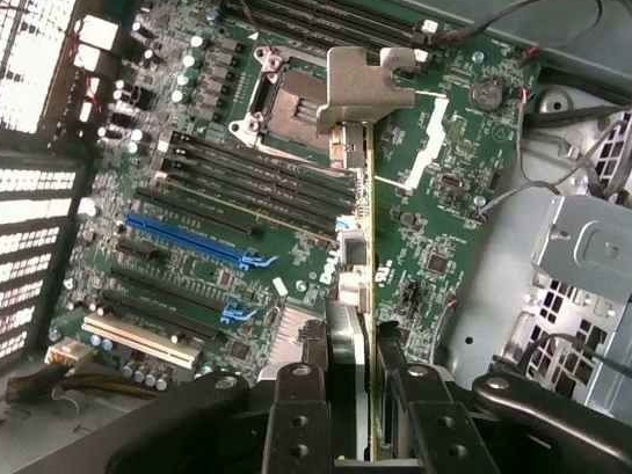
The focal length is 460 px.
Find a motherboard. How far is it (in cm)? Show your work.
Pixel: (231, 218)
Endpoints: (98, 139), (476, 256)
Span in the image = √((476 − 98)² + (256 − 139)²) = 396 px
Physical span ≈ 28.9 cm
Distance = focal length × physical span / span in the image = 460 × 28.9 / 396 = 33.6 cm
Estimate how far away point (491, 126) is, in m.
0.32
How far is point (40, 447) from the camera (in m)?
0.26
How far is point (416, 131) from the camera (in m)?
0.33
